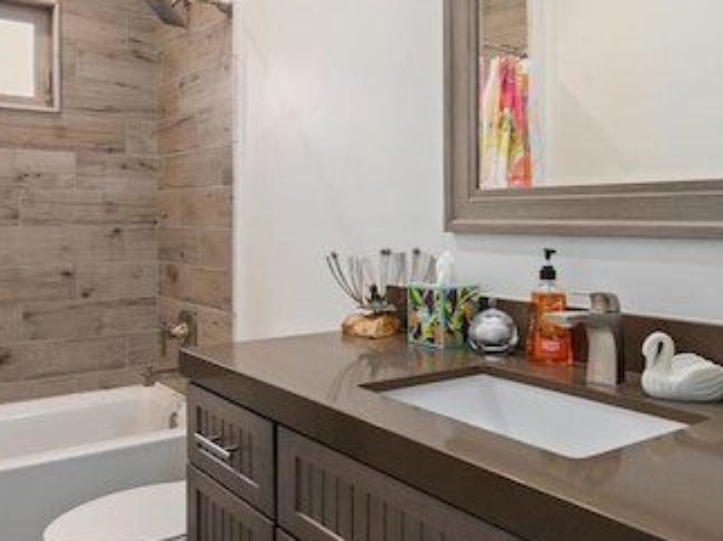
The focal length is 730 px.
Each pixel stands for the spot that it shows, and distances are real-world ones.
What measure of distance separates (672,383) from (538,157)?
59cm

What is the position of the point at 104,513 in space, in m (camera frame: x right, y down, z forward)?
(-0.69, 0.65, 2.00)

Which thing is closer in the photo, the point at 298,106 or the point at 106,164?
the point at 298,106

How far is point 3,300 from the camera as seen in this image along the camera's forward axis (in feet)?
10.1

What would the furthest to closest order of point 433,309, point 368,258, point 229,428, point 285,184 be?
point 285,184 → point 368,258 → point 433,309 → point 229,428

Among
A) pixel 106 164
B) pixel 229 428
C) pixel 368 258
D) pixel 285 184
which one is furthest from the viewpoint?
pixel 106 164

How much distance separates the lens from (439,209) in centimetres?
181

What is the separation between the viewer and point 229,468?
1.38 metres

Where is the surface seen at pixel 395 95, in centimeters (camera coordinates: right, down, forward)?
(9, -47, 194)

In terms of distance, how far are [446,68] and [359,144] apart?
42 centimetres

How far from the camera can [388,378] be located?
1.31 metres

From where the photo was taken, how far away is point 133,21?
3305 millimetres

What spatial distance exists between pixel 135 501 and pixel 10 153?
171cm

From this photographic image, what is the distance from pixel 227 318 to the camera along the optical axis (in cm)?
285

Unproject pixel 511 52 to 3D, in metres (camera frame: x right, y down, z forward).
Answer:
(0.33, -0.48, 1.60)

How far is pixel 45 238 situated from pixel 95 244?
208 mm

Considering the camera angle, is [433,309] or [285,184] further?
[285,184]

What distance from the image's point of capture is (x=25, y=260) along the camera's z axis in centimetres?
311

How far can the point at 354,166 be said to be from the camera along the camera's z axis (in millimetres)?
2110

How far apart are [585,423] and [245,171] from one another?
1.79 meters

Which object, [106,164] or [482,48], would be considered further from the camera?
[106,164]

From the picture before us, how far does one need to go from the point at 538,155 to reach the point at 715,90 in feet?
1.27

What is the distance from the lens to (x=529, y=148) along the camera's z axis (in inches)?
62.0
